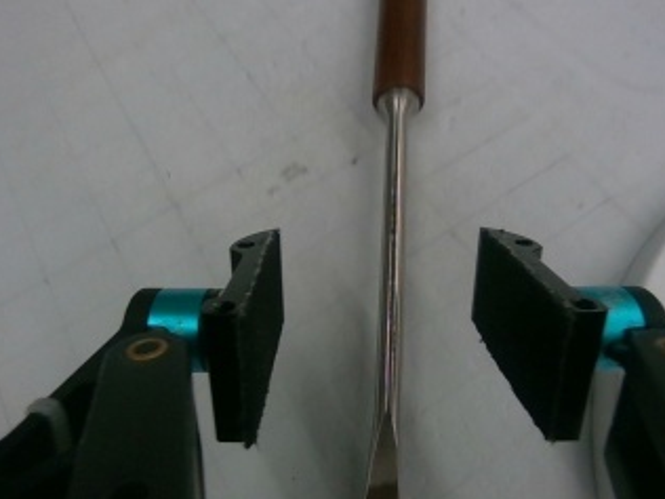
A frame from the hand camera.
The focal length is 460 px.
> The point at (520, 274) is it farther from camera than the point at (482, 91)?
No
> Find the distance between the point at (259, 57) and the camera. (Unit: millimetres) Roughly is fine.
177 mm
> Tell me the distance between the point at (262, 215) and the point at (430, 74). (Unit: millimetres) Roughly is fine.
82 mm
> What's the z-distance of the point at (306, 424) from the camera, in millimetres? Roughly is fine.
126 mm
